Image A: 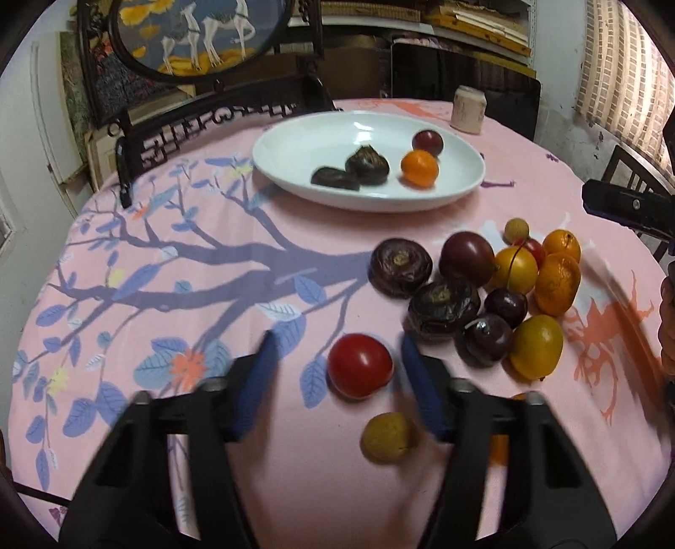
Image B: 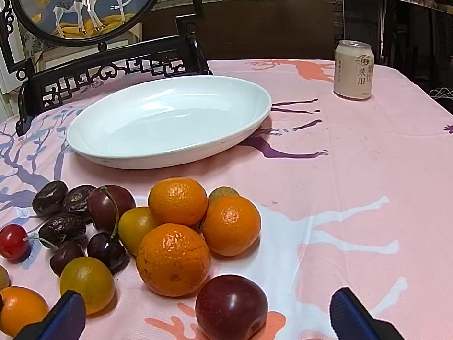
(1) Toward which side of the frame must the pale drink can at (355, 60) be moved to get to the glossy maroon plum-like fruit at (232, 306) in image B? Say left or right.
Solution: left
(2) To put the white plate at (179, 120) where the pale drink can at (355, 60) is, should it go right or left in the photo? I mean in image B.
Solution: right
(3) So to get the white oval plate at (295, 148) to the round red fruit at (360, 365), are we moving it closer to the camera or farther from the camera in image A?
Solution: closer
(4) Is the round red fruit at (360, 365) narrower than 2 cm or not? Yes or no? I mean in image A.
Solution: no
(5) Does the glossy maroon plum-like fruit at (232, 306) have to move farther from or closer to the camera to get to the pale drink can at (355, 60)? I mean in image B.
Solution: farther
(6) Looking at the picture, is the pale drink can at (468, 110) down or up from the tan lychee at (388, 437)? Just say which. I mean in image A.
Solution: up
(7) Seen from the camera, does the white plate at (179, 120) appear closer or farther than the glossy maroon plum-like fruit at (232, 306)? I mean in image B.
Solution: farther
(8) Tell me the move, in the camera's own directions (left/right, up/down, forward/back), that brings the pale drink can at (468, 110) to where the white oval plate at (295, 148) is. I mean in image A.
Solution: left: 29.5 cm, down: 14.4 cm and back: 7.6 cm
